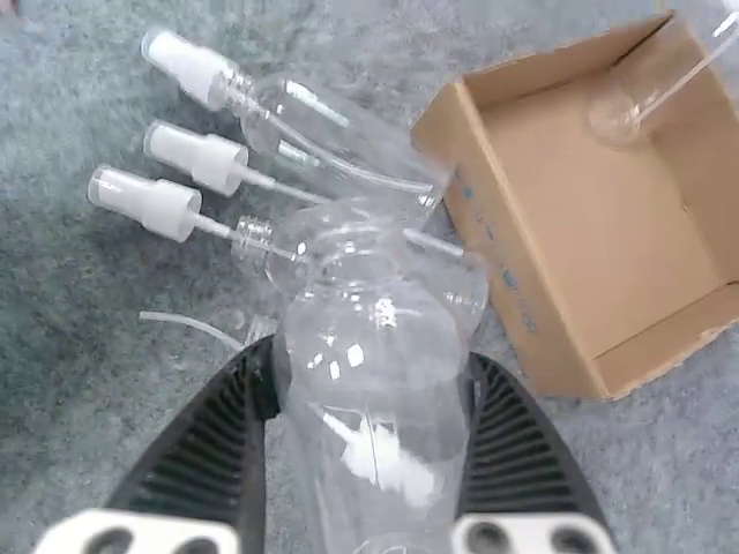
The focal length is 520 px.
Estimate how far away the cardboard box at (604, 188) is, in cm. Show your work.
True size ~ 16.6 cm
Opposite edges: (541, 54), (684, 357)
Size in the image = sqrt((684 - 541)**2 + (357 - 54)**2) = 335 px
Distance = focal length * true size / size in the image = 520 * 16.6 / 335 = 25.8 cm
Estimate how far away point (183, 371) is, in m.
0.230
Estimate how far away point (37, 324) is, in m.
0.218
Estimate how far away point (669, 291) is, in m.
0.307
